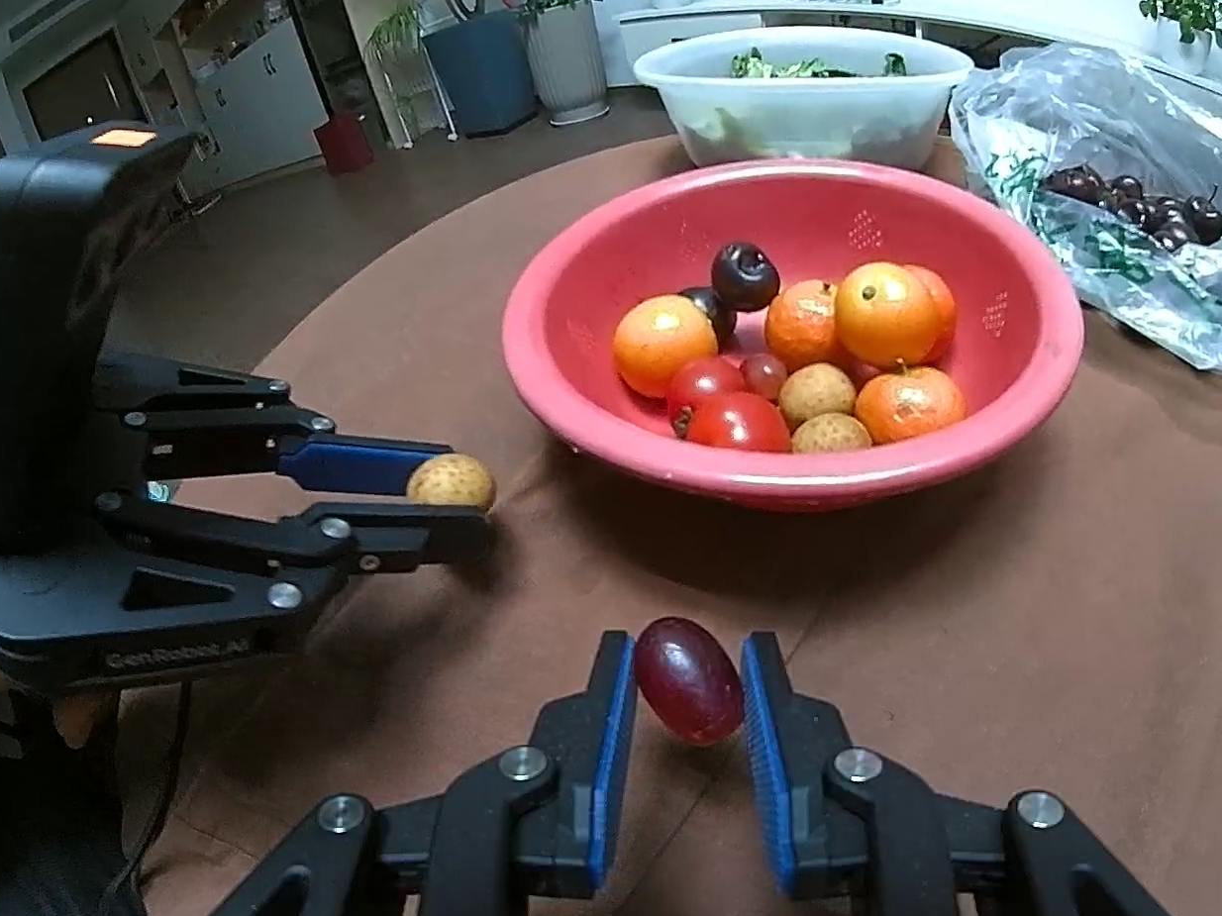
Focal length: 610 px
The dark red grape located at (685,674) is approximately 18 millimetres in width.
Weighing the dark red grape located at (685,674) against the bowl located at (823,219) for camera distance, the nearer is the dark red grape.
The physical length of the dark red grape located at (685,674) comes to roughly 27 millimetres.
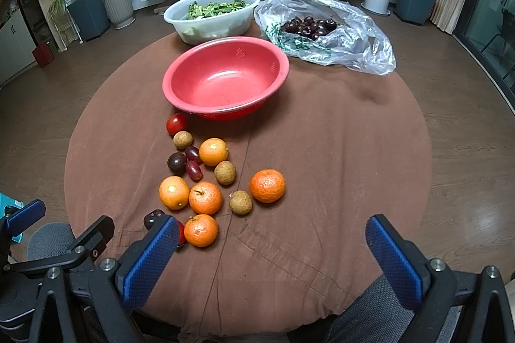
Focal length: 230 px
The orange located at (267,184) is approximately 38 millimetres in width.
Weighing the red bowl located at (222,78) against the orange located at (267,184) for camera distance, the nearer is the orange.
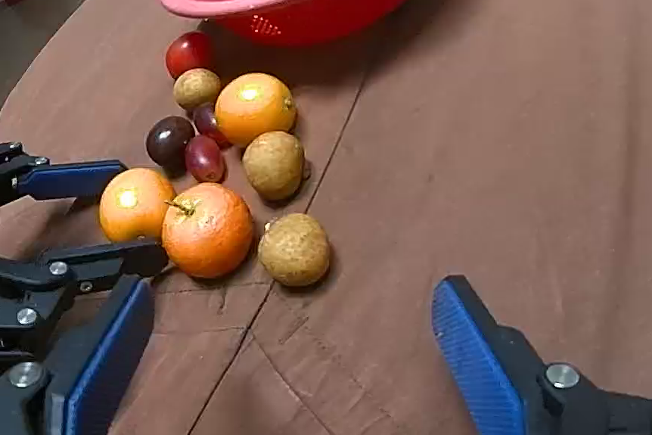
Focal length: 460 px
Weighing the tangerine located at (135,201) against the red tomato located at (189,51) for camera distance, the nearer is the tangerine.
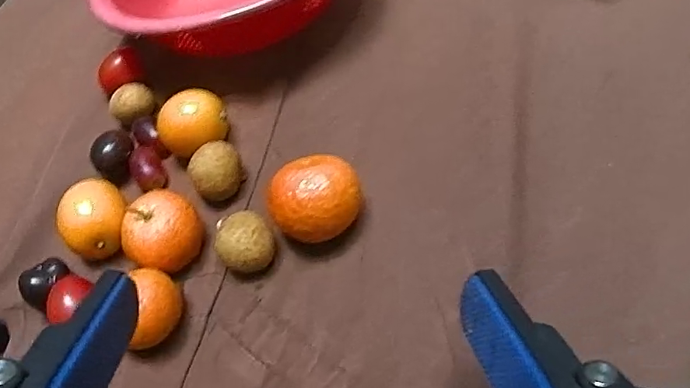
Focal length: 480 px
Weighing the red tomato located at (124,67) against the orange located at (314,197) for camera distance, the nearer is the orange.
